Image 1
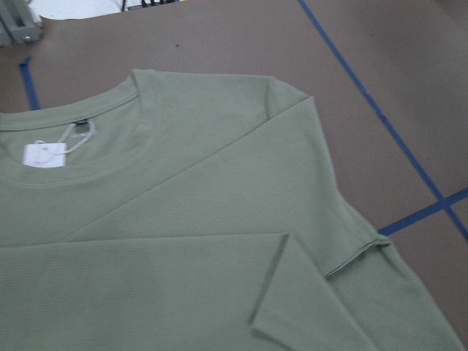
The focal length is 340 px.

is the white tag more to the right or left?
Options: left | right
left
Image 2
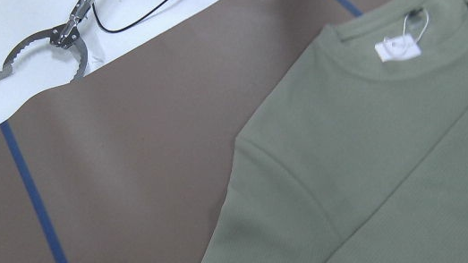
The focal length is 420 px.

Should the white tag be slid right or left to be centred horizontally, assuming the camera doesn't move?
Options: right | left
left
